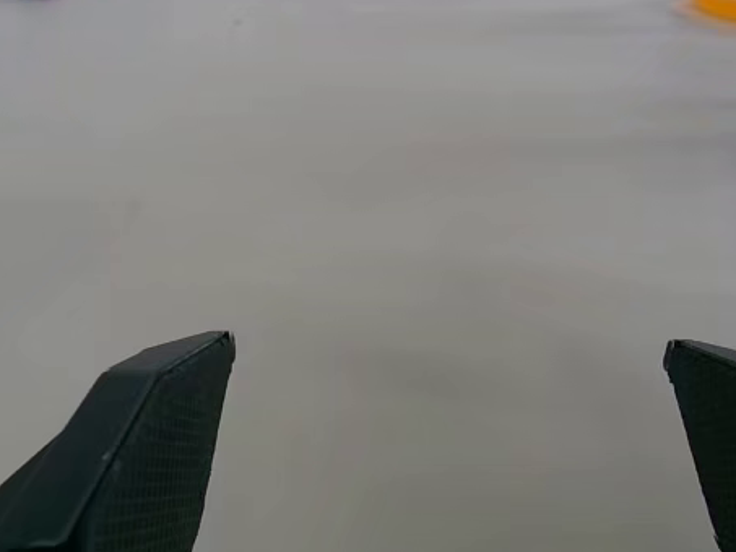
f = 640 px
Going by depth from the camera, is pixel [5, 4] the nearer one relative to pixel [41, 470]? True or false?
false
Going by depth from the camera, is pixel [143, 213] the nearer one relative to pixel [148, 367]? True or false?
false
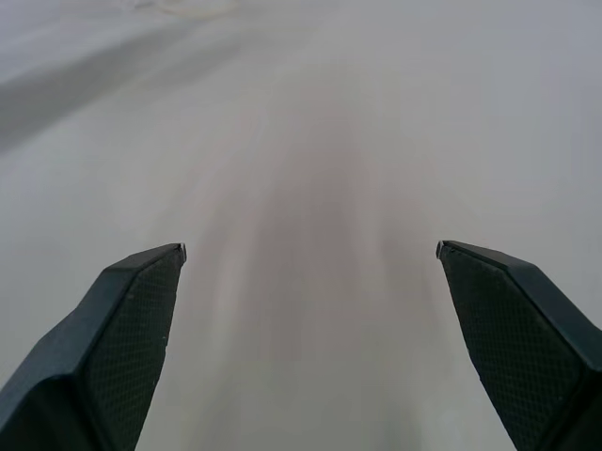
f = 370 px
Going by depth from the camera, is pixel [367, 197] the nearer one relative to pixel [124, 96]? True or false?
true
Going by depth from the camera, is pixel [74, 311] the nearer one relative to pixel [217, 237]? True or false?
true
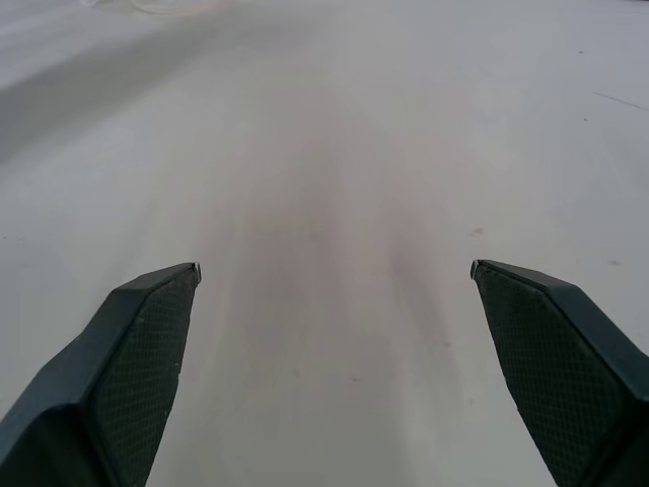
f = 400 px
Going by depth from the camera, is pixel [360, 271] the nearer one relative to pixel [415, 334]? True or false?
false
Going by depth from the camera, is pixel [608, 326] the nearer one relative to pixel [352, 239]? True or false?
true
